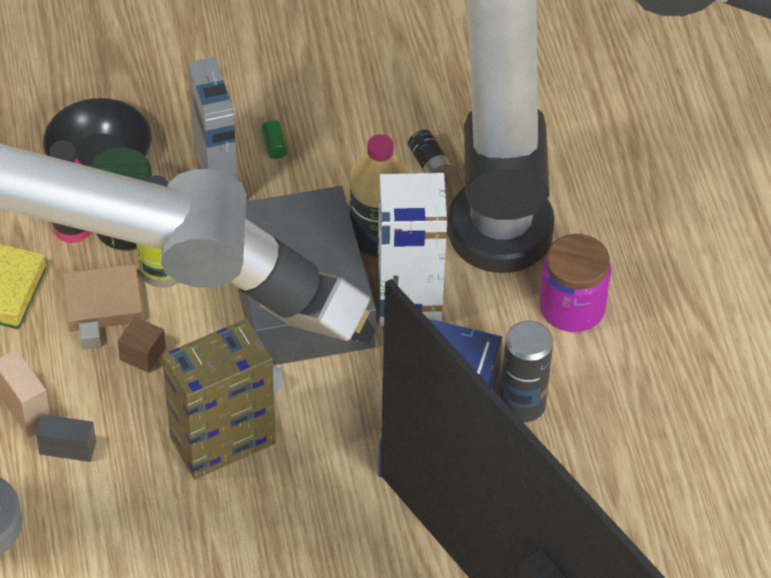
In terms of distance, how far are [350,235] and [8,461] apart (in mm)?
470

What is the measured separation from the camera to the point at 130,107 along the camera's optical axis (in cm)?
309.8

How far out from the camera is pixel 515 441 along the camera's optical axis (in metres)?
2.379

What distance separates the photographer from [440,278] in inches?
113.40

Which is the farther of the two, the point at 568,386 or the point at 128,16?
the point at 128,16

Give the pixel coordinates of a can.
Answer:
[527,369]

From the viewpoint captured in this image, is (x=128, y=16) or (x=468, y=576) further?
(x=128, y=16)

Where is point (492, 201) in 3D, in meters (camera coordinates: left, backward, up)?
(-0.123, -2.903, 0.101)

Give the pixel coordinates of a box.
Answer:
(220, 398)

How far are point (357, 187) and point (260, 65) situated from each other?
0.348 meters

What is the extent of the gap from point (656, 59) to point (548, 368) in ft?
1.883

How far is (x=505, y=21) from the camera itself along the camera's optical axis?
8.791 feet

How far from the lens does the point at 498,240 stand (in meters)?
2.985

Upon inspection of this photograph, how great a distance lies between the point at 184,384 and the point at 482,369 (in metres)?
0.353

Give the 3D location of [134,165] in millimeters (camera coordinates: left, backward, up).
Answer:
(293, -2949, 145)

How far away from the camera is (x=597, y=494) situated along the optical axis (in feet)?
9.254

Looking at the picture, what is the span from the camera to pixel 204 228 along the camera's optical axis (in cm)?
230.9

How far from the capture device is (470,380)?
2398mm

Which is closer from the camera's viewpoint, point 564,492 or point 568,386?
point 564,492
